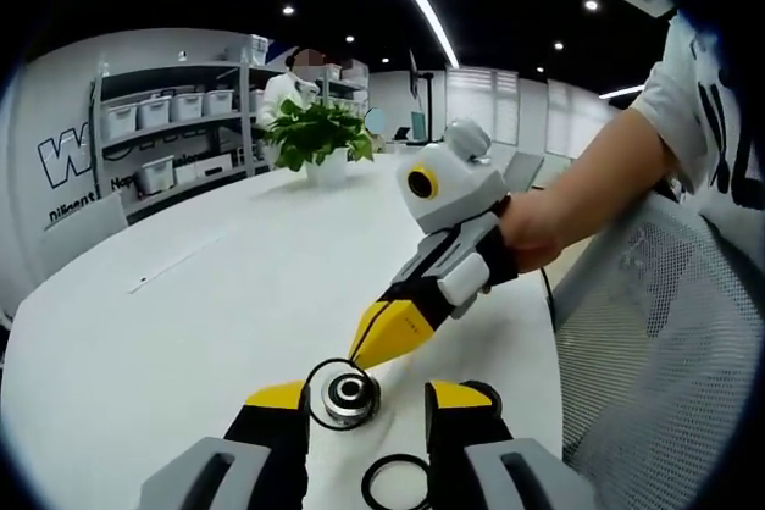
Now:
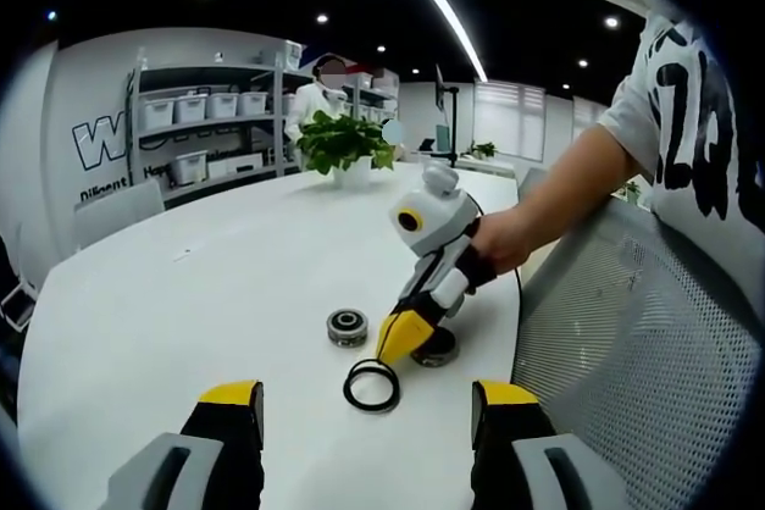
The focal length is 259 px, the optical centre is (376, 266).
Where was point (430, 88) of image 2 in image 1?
[401, 76]
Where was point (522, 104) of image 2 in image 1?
[496, 88]
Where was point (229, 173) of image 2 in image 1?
[198, 178]
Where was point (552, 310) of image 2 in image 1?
[591, 326]
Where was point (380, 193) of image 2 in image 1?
[359, 187]
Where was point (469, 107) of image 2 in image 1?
[441, 94]
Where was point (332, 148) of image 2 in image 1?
[303, 141]
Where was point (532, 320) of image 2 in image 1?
[565, 335]
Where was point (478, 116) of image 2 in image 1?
[451, 102]
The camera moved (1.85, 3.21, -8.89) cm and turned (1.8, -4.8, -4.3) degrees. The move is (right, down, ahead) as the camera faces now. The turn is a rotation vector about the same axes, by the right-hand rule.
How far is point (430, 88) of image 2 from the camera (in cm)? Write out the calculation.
In image 1: (401, 76)
Lens distortion: too large to triangulate
Depth by eye ≈ 453.8 cm
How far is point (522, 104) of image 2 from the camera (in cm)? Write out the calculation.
In image 1: (496, 88)
Lens distortion: too large to triangulate
Depth by eye ≈ 391.9 cm
